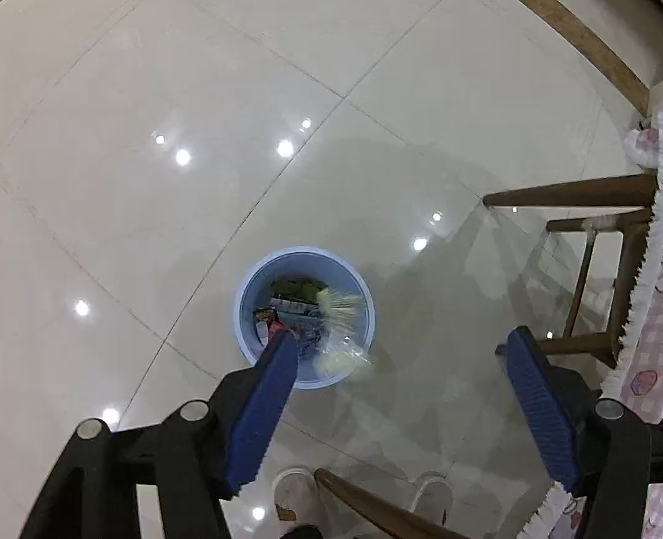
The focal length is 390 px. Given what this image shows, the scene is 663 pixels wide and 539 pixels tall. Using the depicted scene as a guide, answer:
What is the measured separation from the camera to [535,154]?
1.09m

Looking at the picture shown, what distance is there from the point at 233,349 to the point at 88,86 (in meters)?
0.85

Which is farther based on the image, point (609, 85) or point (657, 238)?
point (609, 85)

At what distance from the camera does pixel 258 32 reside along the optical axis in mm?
987

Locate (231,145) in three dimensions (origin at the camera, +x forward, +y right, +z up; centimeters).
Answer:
(92.9, -26.2, 30.6)

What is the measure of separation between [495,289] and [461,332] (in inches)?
6.27

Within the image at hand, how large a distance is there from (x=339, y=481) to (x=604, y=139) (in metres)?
1.49

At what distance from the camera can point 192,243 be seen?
882mm

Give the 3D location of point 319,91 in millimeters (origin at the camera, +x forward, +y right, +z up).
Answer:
(991, -46, 486)

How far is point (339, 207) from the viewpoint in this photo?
954 mm

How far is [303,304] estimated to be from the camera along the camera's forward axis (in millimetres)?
836

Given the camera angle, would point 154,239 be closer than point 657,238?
No

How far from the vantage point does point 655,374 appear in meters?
0.26

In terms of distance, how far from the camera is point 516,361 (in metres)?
0.10

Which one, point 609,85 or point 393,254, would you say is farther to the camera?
point 609,85

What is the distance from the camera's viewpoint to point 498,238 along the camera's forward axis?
1.02 meters

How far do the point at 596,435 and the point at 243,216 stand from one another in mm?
903

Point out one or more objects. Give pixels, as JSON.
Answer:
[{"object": "wooden chair", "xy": [595, 250]}, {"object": "light blue trash bin", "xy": [254, 346]}]
